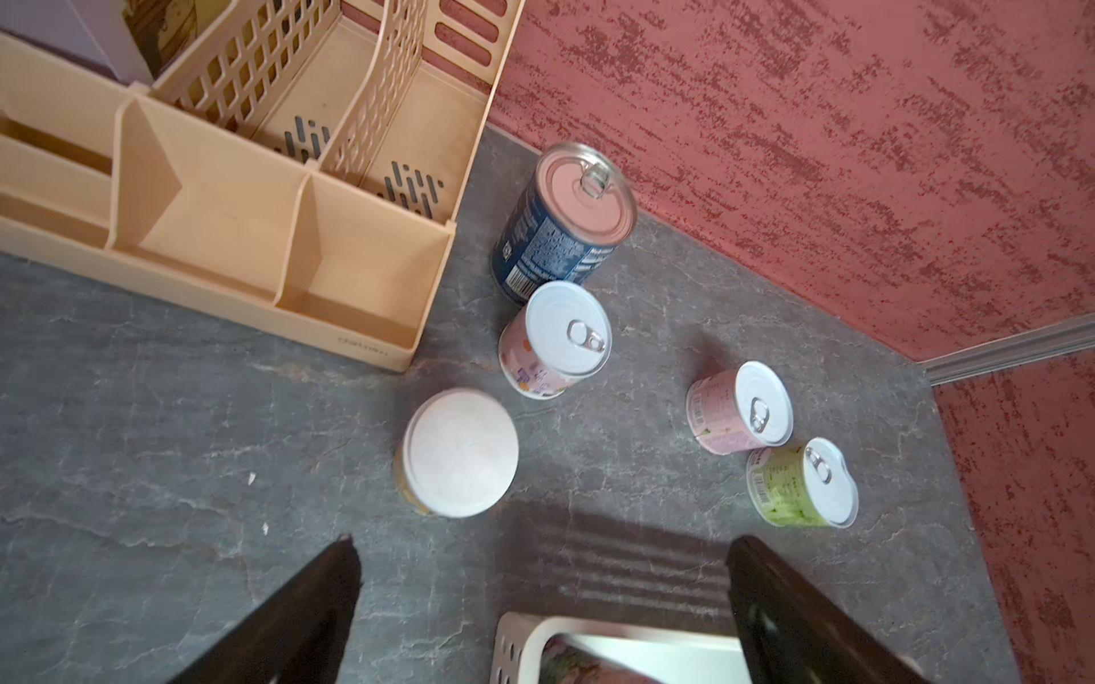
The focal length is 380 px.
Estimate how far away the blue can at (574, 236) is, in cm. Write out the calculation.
Real size: about 7.8 cm
Edge pixels: (516, 205), (609, 254)
Size in pixels = sqrt((609 - 516)^2 + (254 - 205)^2) = 105 px
Distance from the camera = focal length * real size / size in pixels = 380 * 7.8 / 105 = 28.2 cm
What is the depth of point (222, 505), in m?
0.22
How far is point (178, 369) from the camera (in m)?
0.23
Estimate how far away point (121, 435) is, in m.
0.21
